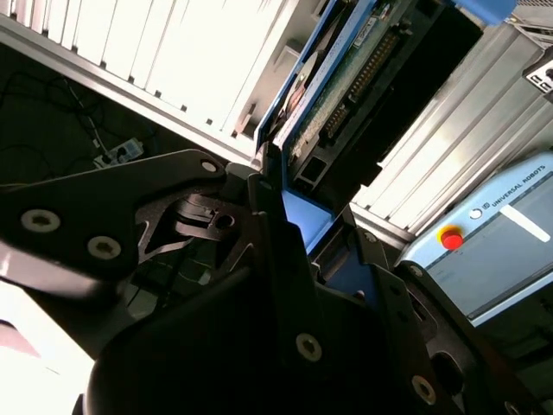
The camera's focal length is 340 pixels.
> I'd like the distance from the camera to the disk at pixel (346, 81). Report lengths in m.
~0.118 m
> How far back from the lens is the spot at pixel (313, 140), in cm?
~12.7 cm
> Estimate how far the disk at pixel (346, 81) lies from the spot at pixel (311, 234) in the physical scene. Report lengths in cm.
~5.8 cm
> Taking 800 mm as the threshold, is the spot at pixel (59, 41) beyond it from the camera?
No
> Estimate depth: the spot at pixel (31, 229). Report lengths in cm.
~6.4 cm
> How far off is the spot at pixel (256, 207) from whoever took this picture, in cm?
~10.3 cm
